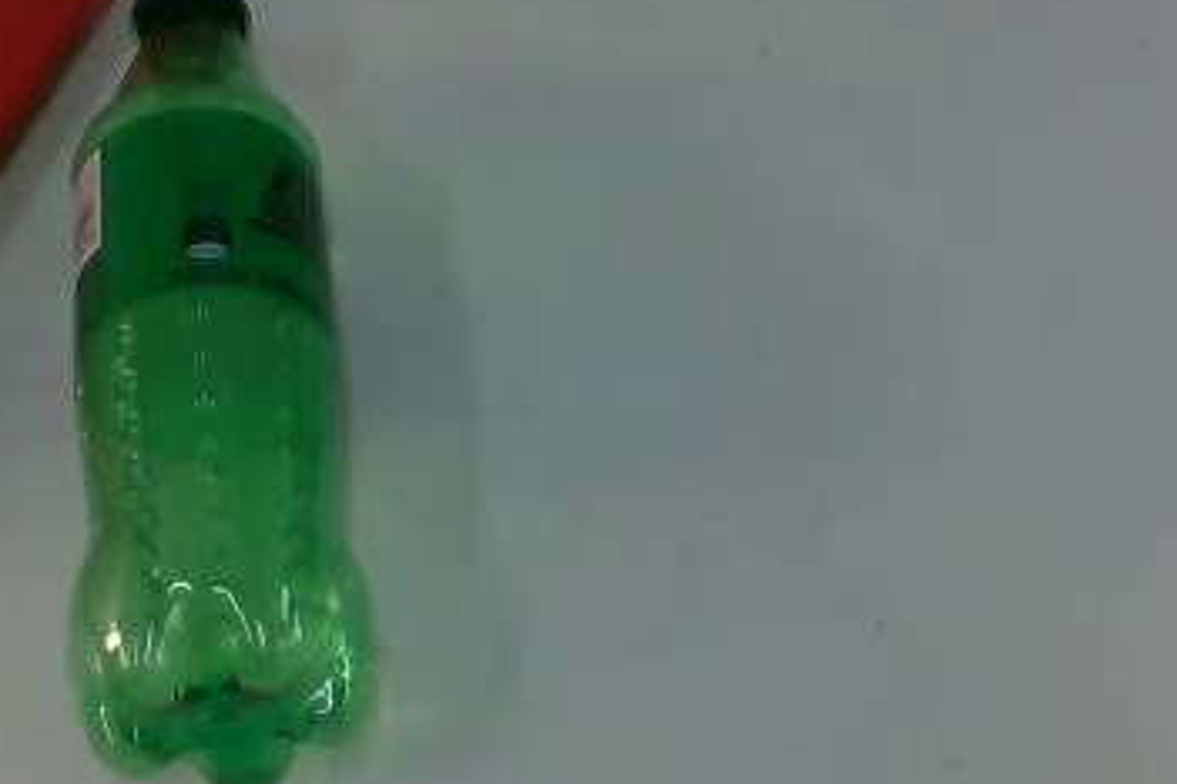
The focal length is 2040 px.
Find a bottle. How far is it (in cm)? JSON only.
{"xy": [219, 638], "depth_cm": 41.8}
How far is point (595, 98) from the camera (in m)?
0.576
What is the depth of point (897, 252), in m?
0.534
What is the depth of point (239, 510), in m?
0.430
